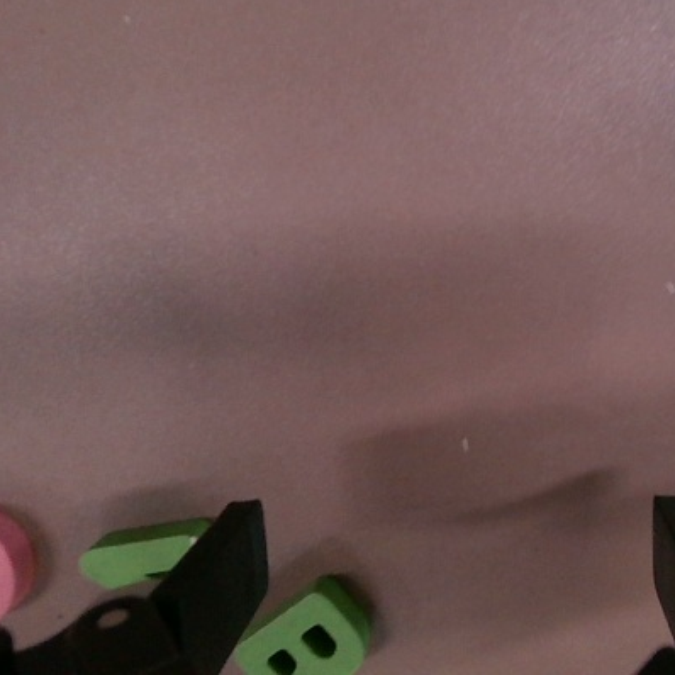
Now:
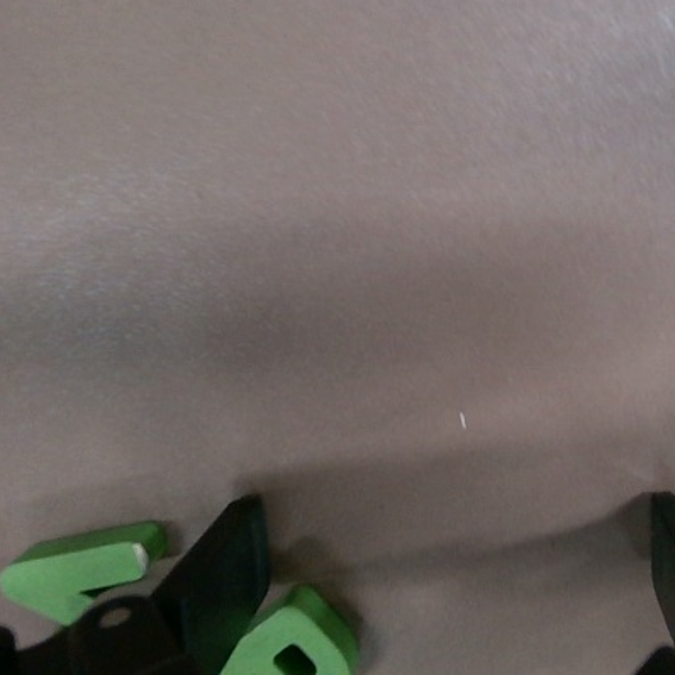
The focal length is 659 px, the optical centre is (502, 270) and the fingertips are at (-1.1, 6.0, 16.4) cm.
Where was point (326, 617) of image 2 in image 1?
[345, 602]
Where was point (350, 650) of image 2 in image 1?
[364, 631]
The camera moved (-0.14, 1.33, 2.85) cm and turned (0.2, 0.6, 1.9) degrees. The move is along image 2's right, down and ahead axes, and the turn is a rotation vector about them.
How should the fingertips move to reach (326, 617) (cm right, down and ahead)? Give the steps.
Match in image 1: (345, 602)
Lens distortion: small
With the camera's turn undone = (345, 602) rotated by (-0.2, -0.6, -1.9) degrees = (349, 611)
Parallax in x = 349 - 326 = 23 px
Pixels from centre = 349 - 502 = -153 px
Depth = (focal length * move right - pixels from centre * move ahead) / parallax = (659 * (-0.14) - (-153) * 2.85) / 23 = (-92.26 - (-436.05)) / 23 = 343.79 / 23 = 14.9 cm
Right of the camera = (x - centre x) * depth / focal length = (326 - 502) * 14.9 / 659 = -4.0 cm
Down from the camera = (y - centre y) * depth / focal length = (617 - 270) * 14.9 / 659 = 7.8 cm
Offset = (right, down, depth) - fingertips = (-4.0, 7.8, 14.9) - (-1.1, 6.0, 16.4) = (-2.9, 1.8, -1.5) cm
Between the fingers? no
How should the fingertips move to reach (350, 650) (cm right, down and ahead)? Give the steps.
Match in image 1: (364, 631)
Lens distortion: small
With the camera's turn undone = (364, 631) rotated by (-0.2, -0.6, -1.9) degrees = (369, 639)
Parallax in x = 369 - 350 = 19 px
Pixels from centre = 369 - 502 = -133 px
Depth = (focal length * move right - pixels from centre * move ahead) / parallax = (659 * (-0.14) - (-133) * 2.85) / 19 = (-92.26 - (-379.05)) / 19 = 286.79 / 19 = 15.1 cm
Right of the camera = (x - centre x) * depth / focal length = (350 - 502) * 15.1 / 659 = -3.5 cm
Down from the camera = (y - centre y) * depth / focal length = (650 - 270) * 15.1 / 659 = 8.7 cm
Offset = (right, down, depth) - fingertips = (-3.5, 8.7, 15.1) - (-1.1, 6.0, 16.4) = (-2.4, 2.7, -1.3) cm
Between the fingers? no
